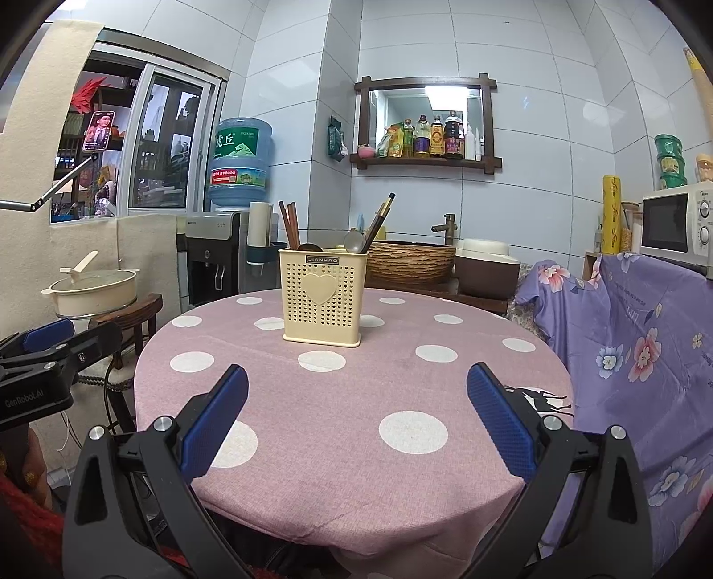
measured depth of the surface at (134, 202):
811 millimetres
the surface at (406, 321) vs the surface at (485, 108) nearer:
the surface at (406, 321)
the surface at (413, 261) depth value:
950 millimetres
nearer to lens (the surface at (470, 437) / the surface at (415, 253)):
the surface at (470, 437)
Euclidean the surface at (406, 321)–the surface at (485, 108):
1200 millimetres
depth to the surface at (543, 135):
982 millimetres
